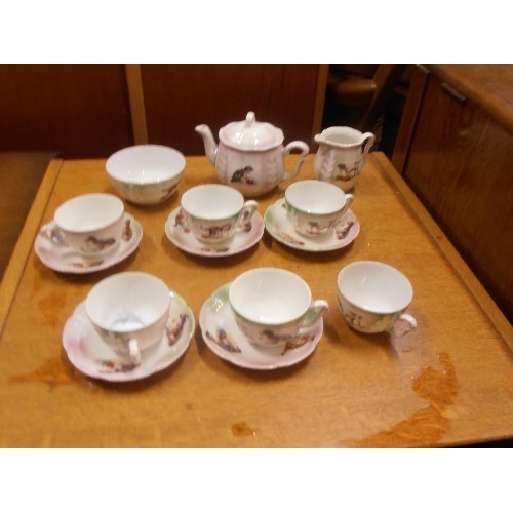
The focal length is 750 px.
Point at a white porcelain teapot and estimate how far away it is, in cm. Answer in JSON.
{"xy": [251, 155], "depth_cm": 81.8}
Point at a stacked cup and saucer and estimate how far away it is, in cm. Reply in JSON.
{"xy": [128, 328], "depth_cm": 65.9}
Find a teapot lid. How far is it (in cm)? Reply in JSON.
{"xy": [250, 134], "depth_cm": 82.1}
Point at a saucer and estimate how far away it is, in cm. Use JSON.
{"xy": [115, 363], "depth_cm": 65.5}
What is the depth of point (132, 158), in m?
0.872
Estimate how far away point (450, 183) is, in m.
0.897
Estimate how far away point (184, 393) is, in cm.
64.5
